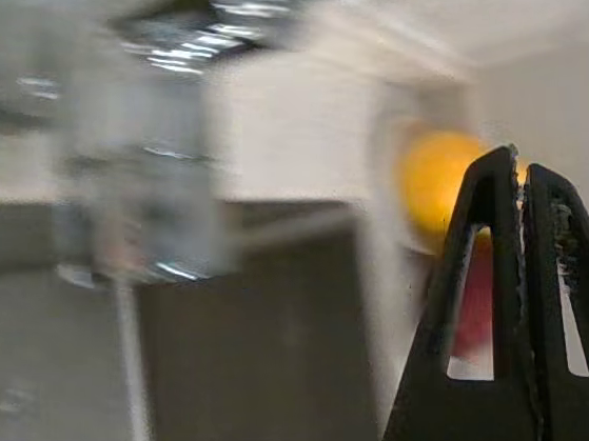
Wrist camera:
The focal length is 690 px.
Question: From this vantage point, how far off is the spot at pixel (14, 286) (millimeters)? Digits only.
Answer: 510

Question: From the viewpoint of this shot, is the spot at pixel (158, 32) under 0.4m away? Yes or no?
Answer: yes

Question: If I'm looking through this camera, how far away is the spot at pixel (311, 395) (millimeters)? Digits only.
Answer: 487

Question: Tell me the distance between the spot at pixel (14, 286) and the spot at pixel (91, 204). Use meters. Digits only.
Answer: 0.330

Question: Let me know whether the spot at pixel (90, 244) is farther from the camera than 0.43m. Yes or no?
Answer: no

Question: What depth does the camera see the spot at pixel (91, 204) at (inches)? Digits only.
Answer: 8.2

